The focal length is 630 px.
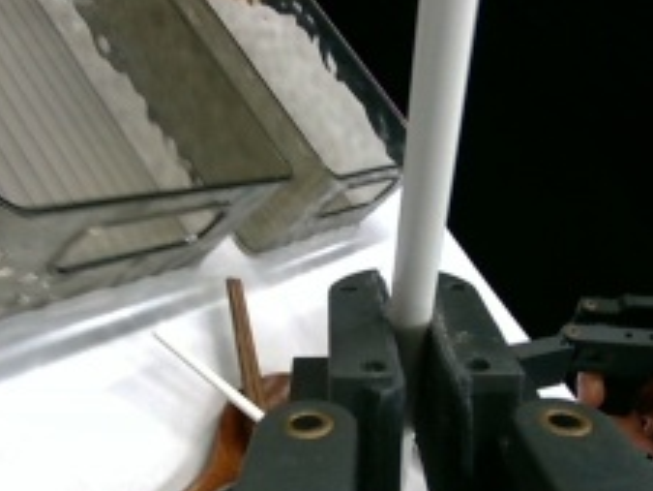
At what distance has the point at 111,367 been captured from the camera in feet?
0.869

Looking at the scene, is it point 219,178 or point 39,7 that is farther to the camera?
point 39,7

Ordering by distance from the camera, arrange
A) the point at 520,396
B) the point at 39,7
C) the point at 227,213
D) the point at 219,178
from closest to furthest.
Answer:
the point at 520,396, the point at 227,213, the point at 219,178, the point at 39,7

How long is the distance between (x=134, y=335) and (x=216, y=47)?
165mm

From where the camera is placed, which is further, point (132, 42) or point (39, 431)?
point (132, 42)

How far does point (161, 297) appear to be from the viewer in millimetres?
307

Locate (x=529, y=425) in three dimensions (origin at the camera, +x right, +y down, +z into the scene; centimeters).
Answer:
(2.2, 2.0, 6.8)

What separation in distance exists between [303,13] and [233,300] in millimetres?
274

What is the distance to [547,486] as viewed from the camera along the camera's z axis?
5.9cm

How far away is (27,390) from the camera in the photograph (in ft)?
0.766

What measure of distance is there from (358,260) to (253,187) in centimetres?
19.1

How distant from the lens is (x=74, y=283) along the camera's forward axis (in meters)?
0.255

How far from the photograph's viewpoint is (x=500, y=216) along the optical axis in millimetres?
1204

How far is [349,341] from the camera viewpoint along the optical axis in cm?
8.9

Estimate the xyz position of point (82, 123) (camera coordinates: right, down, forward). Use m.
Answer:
(-0.129, -0.064, 0.341)

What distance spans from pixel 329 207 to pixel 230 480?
18.3 cm

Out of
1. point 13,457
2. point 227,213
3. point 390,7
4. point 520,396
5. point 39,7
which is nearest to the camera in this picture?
point 520,396

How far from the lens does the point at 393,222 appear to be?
0.537m

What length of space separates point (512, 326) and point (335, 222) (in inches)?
9.42

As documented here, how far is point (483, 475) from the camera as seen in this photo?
75mm

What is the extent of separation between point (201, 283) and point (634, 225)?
0.986 meters

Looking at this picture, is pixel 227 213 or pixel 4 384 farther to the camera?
pixel 227 213

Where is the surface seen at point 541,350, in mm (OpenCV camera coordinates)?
(90, 44, 259)
